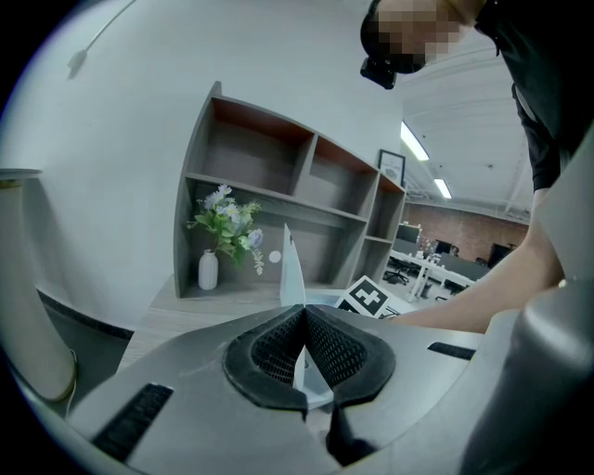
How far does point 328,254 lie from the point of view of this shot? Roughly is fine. 65 cm.
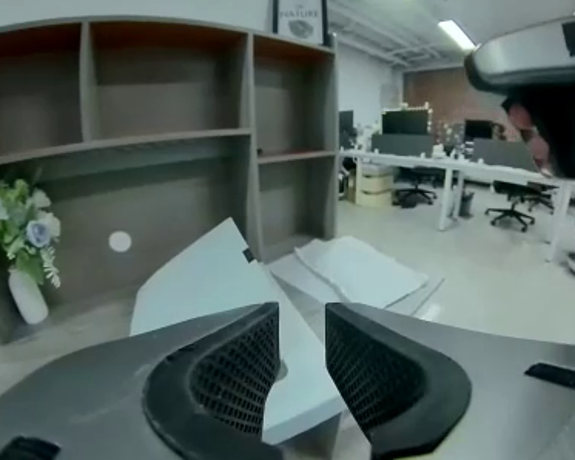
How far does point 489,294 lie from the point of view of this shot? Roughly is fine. 132 cm.
